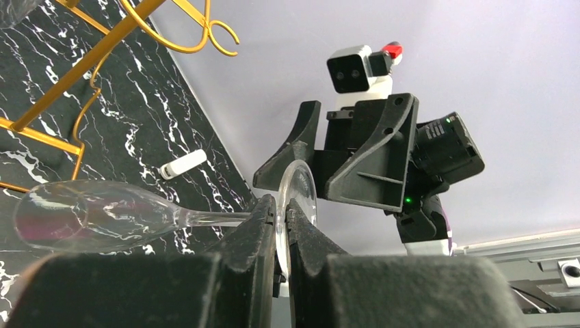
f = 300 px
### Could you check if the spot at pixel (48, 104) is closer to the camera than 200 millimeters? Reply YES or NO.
NO

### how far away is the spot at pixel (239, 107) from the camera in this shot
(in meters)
about 0.749 meters

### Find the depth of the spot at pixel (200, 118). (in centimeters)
about 72.1 centimeters

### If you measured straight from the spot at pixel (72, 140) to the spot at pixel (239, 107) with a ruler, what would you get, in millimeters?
about 383 millimeters

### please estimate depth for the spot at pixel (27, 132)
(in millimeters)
about 356 millimeters

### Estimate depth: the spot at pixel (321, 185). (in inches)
about 11.6 inches

